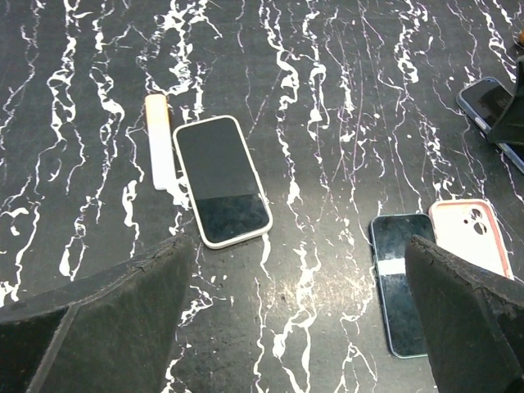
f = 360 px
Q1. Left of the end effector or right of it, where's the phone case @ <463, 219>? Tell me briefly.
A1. To line up with the phone case @ <463, 219>, the gripper must shift right.

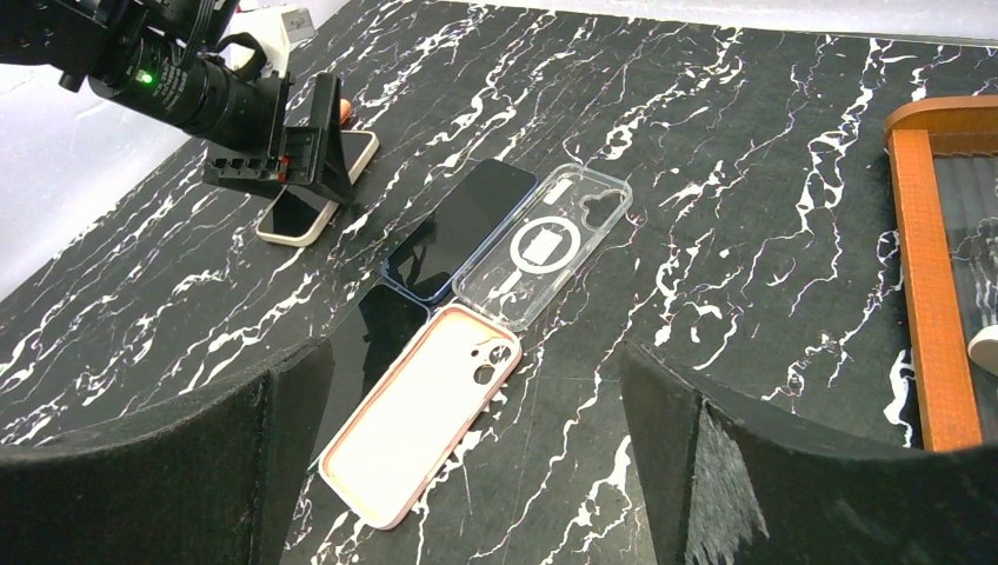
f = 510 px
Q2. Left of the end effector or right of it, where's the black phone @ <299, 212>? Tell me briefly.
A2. To line up with the black phone @ <299, 212>, the gripper must shift left.

